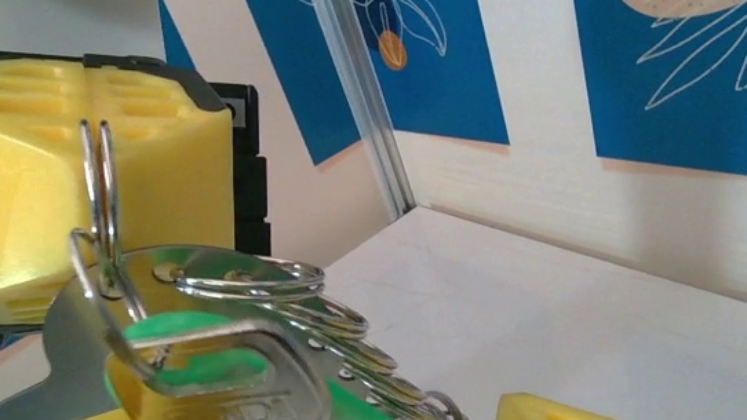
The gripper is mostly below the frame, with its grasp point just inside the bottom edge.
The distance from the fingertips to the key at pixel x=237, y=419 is 27 millimetres.
